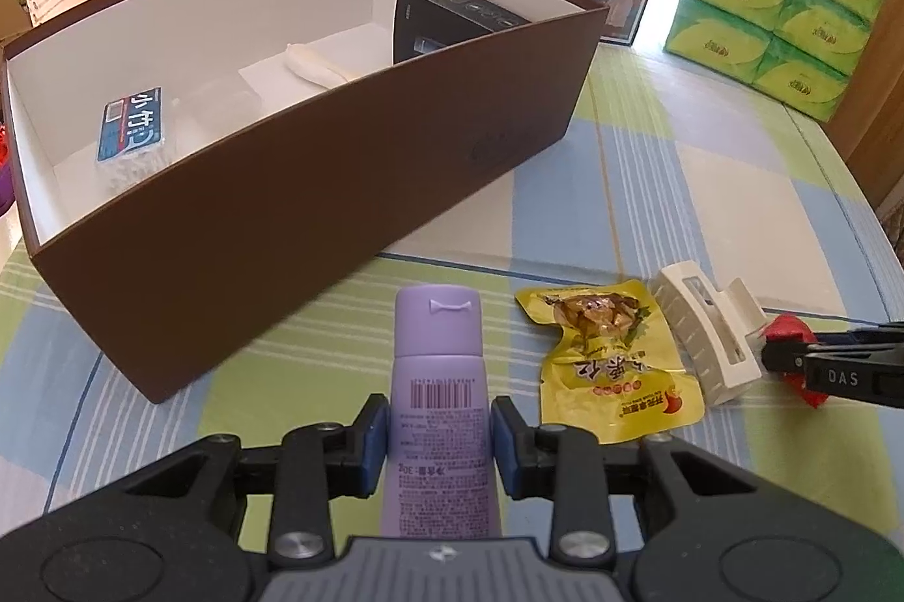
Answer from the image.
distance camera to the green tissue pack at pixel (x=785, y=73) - 47 centimetres
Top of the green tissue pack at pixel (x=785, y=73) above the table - 8 centimetres
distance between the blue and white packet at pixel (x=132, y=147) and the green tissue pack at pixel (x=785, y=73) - 70 centimetres
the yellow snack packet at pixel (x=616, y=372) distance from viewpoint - 23 centimetres
